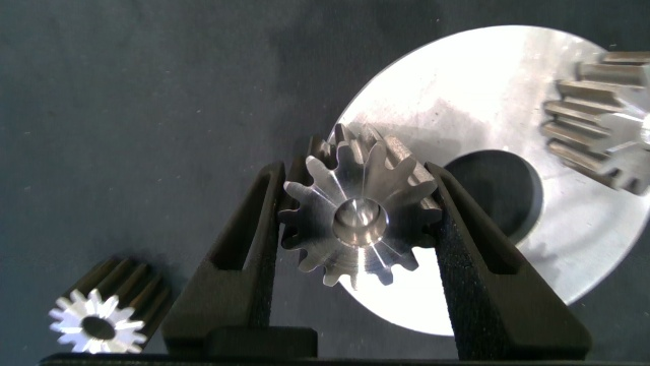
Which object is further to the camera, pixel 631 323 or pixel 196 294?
pixel 631 323

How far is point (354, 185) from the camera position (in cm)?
10.0

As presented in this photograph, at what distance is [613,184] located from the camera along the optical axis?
0.325 ft

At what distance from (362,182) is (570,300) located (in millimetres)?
127

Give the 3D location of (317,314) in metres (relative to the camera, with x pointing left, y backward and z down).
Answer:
(0.004, -0.165, 0.066)

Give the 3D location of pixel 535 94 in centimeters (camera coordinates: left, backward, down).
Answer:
(-7.5, -11.6, -3.1)

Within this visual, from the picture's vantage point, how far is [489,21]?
11.6 cm

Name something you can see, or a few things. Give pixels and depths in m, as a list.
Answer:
- round silvery plate (477, 92): 0.116 m
- smaller gear (102, 317): 0.138 m
- larger gear (349, 220): 0.109 m

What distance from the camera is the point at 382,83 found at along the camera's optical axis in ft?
0.382

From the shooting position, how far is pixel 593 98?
0.317 feet

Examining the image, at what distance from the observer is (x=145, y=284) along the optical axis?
0.507ft

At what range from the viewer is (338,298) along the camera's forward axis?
0.161 m

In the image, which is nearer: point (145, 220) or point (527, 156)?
point (527, 156)

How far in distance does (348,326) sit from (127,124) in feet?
0.453

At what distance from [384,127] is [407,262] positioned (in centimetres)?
4.9

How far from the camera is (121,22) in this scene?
0.119 metres

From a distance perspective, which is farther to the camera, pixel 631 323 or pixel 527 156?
pixel 631 323

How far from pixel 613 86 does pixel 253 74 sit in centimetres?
11.3
